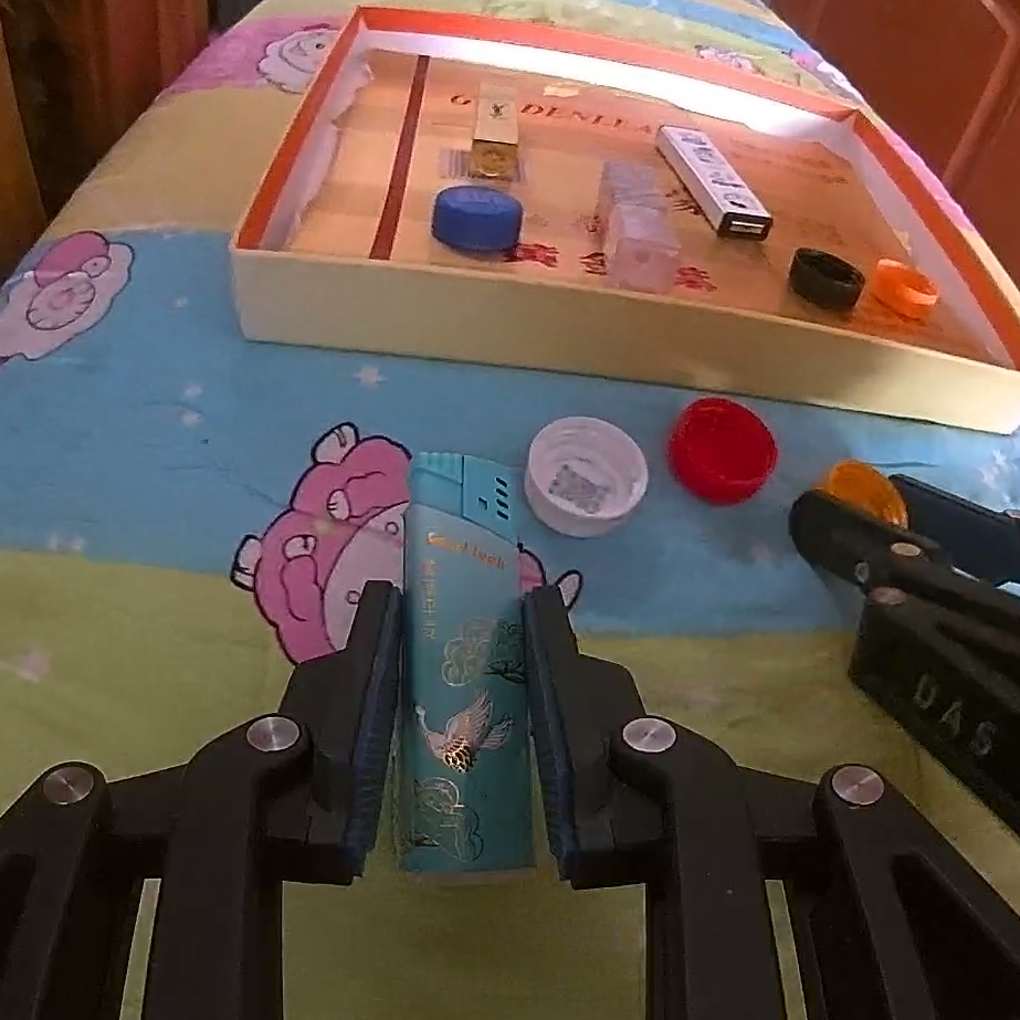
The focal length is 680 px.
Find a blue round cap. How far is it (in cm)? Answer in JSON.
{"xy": [476, 220], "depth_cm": 21.2}
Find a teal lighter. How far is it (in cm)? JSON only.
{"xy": [464, 704], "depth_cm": 11.1}
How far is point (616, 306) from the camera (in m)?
0.18
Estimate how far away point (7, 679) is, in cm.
12.1
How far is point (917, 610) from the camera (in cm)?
10.3
